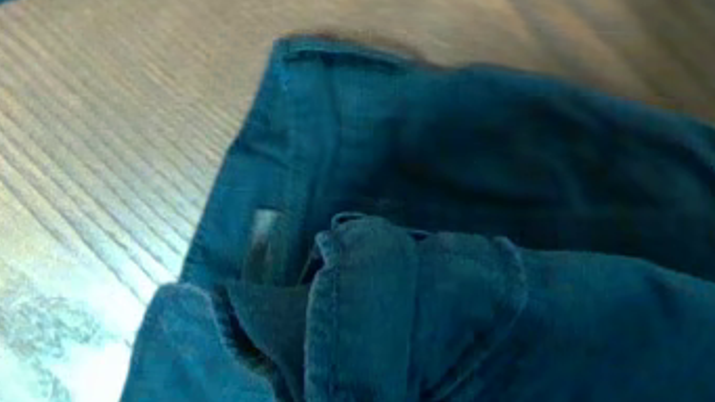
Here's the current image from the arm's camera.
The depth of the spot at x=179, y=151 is 0.276 m.
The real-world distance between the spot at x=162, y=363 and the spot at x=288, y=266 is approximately 0.066 m.
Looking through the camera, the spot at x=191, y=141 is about 0.276 m away.
